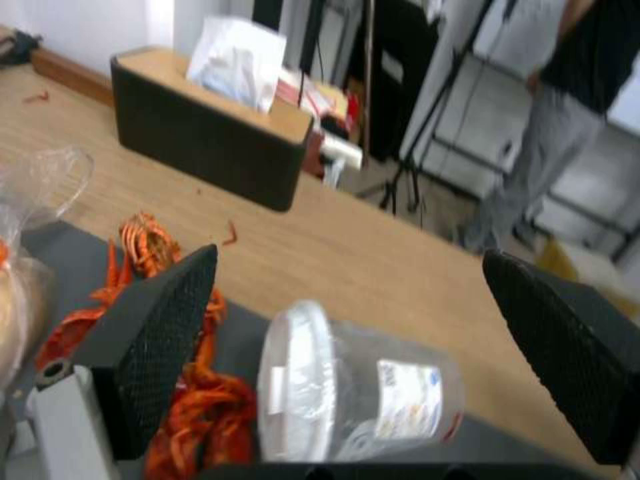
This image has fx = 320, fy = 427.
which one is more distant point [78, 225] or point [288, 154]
Point [288, 154]

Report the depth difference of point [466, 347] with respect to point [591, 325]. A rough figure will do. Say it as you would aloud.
Twenty-nine centimetres

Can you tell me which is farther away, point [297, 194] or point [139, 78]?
Point [297, 194]

